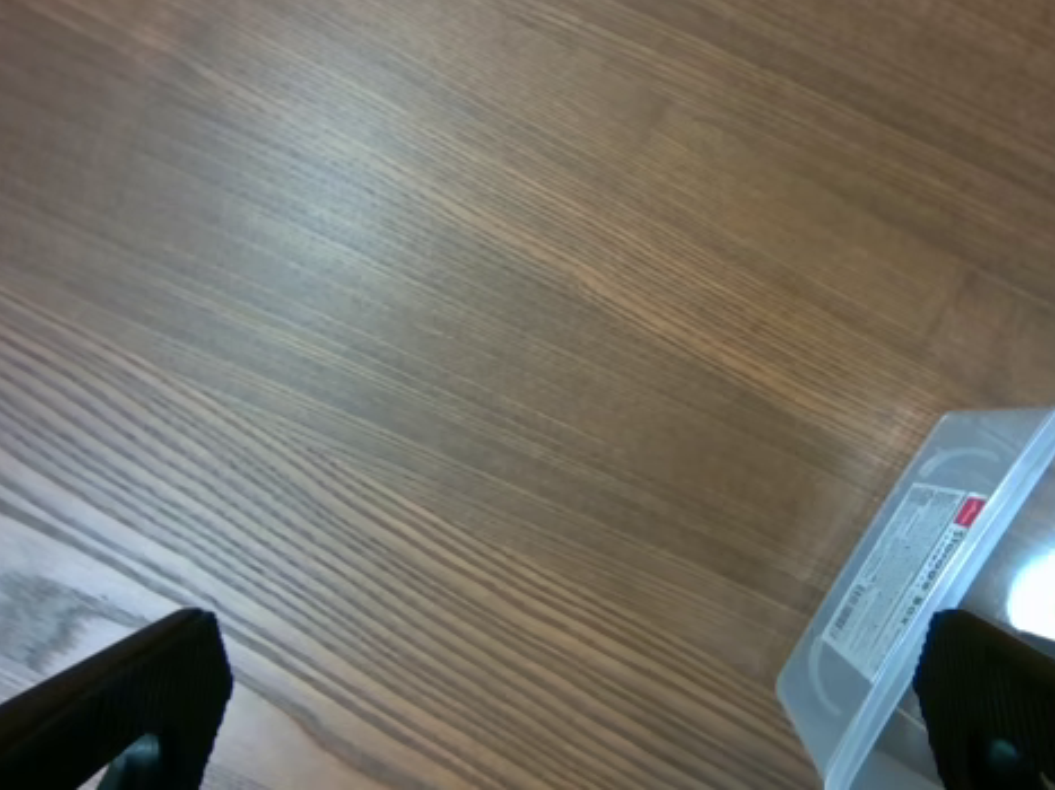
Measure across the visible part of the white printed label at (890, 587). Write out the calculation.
Physical span ≈ 7.8 cm
Edge pixels: (847, 658), (950, 491)
Span in pixels = √((950 - 847)² + (658 - 491)²) = 196 px
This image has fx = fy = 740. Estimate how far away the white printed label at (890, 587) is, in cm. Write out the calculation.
Depth = focal length · physical span / span in pixels = 740 · 7.8 / 196 = 29.4 cm
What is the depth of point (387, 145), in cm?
33.9
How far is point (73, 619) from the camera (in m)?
0.335
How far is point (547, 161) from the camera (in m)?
0.341
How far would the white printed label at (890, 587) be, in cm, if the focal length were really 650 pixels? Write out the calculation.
Depth = focal length · physical span / span in pixels = 650 · 7.8 / 196 = 25.9 cm
